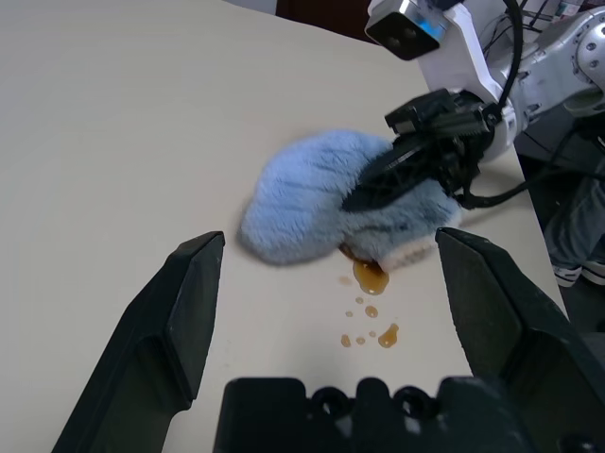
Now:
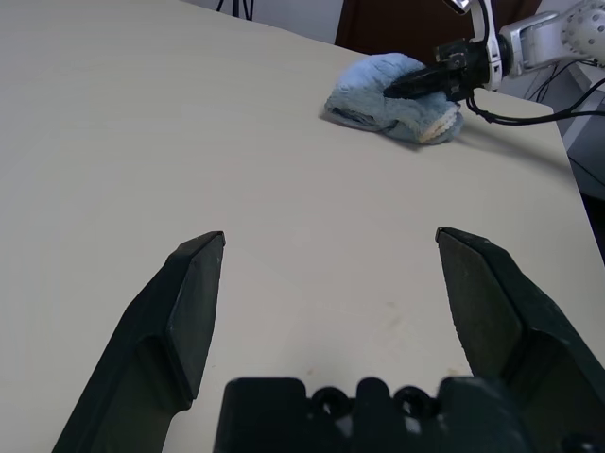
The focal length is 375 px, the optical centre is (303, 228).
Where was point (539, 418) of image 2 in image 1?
on the gripper
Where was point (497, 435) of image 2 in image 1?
on the gripper
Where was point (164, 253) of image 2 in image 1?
[91, 255]
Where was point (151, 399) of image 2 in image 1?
on the gripper
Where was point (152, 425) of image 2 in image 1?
on the gripper
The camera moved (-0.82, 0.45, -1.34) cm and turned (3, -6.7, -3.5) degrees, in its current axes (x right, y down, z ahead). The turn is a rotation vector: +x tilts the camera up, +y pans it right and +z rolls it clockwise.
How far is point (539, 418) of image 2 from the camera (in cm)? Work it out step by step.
Match in image 1: it moves with the camera, so can't triangulate
Estimated depth ≈ 7.7 cm
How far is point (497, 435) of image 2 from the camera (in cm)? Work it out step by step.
Match in image 1: it moves with the camera, so can't triangulate
Estimated depth ≈ 5.5 cm
